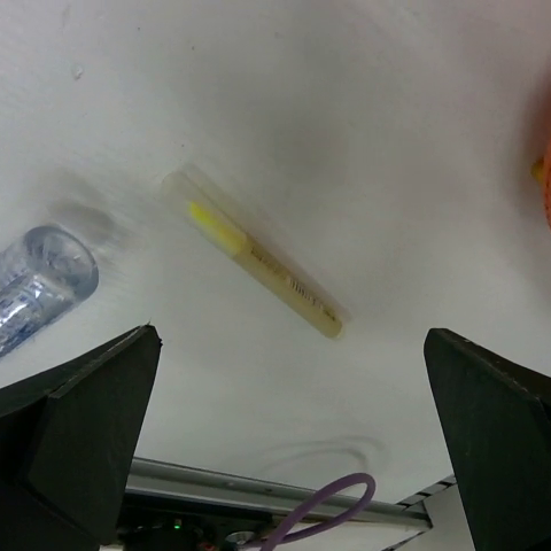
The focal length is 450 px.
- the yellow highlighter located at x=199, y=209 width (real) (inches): 0.5
